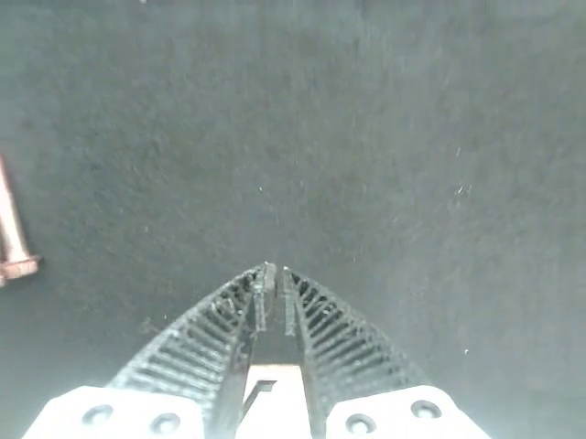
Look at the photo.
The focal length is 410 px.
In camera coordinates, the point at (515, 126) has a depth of 223 millimetres.
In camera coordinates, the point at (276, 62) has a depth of 228 millimetres.
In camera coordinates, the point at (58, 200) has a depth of 241 millimetres.
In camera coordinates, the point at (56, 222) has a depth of 242 millimetres.
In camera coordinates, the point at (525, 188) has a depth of 225 millimetres.
